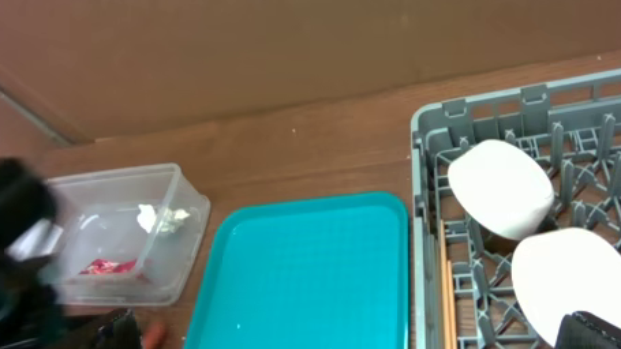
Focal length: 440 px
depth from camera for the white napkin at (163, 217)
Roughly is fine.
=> roughly 64 centimetres
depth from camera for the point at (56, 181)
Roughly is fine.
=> roughly 82 centimetres
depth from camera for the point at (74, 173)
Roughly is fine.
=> roughly 101 centimetres
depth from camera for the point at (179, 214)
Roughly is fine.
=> roughly 68 centimetres
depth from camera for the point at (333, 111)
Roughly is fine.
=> roughly 78 centimetres
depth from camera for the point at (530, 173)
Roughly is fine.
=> roughly 45 centimetres
